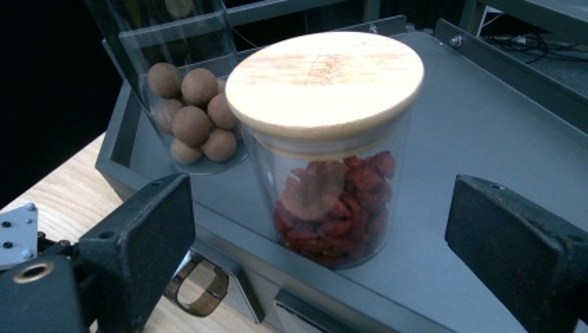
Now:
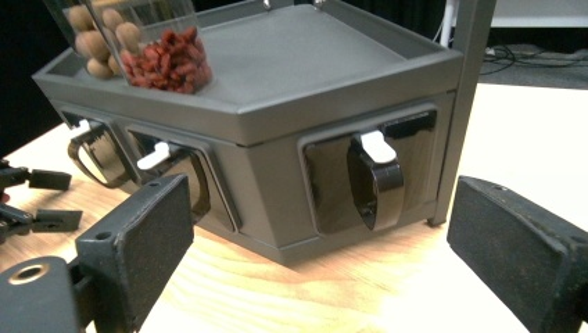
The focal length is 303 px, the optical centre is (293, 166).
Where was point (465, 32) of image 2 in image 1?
out of view
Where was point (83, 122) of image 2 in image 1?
hidden
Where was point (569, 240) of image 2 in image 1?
on the gripper
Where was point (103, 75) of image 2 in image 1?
[187, 159]
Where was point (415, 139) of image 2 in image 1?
out of view
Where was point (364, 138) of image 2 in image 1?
out of view
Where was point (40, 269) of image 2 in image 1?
on the gripper
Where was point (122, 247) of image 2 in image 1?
on the gripper
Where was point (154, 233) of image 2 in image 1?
on the gripper
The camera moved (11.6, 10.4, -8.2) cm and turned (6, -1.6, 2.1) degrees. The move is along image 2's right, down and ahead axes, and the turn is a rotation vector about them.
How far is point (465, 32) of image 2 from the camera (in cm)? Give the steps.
Same point in image 1: out of view, so can't triangulate
Depth by eye ≈ 15.4 cm
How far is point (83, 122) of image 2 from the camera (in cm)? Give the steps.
Same point in image 1: hidden, so can't triangulate
Depth by eye ≈ 25.3 cm
